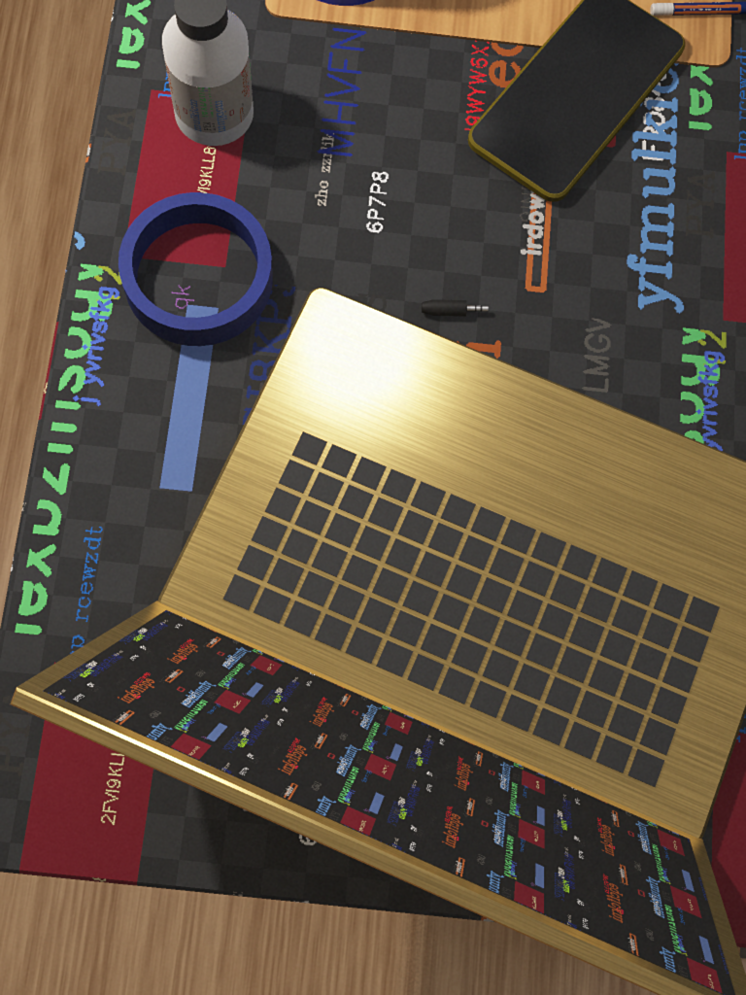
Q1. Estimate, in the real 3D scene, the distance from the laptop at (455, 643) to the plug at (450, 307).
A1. 8.3 inches

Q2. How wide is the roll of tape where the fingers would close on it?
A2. 3.6 inches, roughly.

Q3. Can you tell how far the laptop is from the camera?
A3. Looks like 29.8 inches.

